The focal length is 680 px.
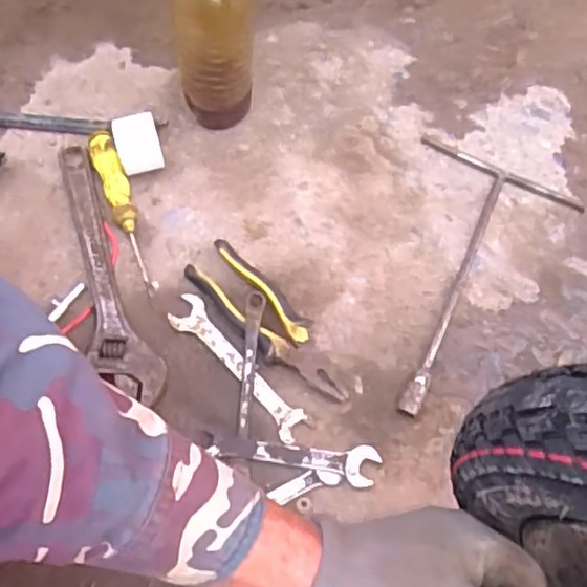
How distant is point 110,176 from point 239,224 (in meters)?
0.140

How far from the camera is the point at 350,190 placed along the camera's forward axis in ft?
2.317

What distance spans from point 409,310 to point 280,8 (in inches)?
15.67

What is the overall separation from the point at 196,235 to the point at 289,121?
0.170m

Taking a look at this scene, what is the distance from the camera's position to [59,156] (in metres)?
0.700

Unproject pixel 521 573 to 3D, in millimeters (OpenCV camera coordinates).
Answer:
(119, 146, 368)

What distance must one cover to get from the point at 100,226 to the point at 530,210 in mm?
439

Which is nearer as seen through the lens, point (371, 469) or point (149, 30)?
point (371, 469)

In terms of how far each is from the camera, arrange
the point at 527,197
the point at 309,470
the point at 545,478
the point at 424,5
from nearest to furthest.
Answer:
the point at 545,478
the point at 309,470
the point at 527,197
the point at 424,5

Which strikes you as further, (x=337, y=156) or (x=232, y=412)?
(x=337, y=156)

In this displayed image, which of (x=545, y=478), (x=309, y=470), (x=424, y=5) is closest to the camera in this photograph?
(x=545, y=478)

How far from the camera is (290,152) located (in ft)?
2.343

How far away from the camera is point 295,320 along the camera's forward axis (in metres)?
0.643

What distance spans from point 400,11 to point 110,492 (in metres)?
0.661

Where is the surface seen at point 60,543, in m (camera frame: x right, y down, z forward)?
(-0.107, 0.114, 0.312)

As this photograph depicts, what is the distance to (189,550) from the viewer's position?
0.331 m

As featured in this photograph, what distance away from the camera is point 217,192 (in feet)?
2.296

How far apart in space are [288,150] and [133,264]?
0.203 m

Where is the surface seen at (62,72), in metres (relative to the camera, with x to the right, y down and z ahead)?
(-0.261, -0.249, 0.742)

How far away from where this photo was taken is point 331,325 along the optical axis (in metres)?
0.657

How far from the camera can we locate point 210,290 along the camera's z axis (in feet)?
2.140

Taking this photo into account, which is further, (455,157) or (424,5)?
(424,5)

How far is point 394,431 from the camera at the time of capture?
24.30 inches
